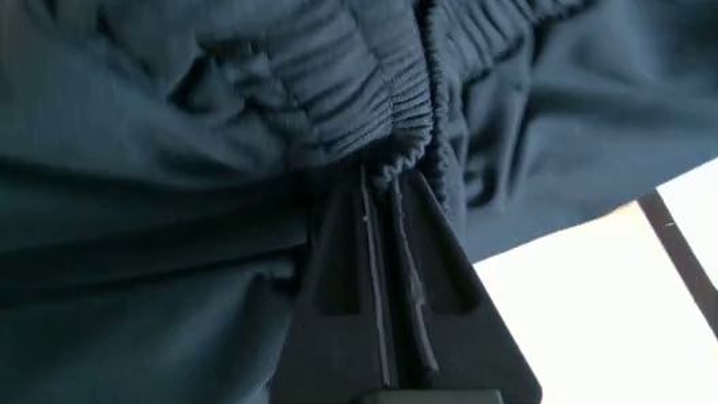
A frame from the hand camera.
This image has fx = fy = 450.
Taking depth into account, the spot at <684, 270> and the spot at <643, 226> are 17 centimeters apart.
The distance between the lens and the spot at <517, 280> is 133 centimeters.
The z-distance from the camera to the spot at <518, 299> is 131 centimeters.
